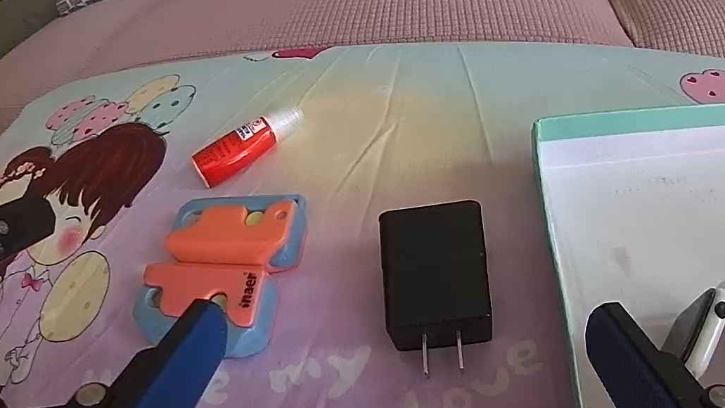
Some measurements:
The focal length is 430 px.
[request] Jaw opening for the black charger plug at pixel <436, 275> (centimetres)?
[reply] Approximately 3.8 cm.
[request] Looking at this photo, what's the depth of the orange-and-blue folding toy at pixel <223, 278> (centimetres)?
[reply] Approximately 17.5 cm.
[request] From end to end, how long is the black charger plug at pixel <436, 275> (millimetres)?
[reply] Approximately 56 mm.
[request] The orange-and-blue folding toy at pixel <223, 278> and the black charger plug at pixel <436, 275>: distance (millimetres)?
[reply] Looks like 94 mm.
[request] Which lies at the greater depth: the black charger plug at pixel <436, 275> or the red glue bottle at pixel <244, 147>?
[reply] The red glue bottle, I'd say.
